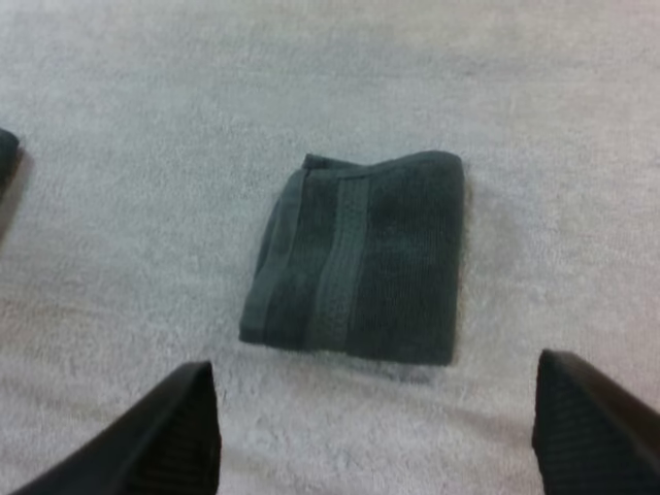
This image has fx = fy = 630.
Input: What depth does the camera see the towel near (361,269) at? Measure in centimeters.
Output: Depth: 45.2cm.
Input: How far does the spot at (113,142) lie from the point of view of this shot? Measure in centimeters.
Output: It's about 55.5cm away.
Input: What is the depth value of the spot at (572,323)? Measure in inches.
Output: Depth: 16.1in.
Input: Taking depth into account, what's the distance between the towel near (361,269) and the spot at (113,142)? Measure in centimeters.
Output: 26.1cm or so.
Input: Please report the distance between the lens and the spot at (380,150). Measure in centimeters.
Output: The spot at (380,150) sits about 49.1cm away.
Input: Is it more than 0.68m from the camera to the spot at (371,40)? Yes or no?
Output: No
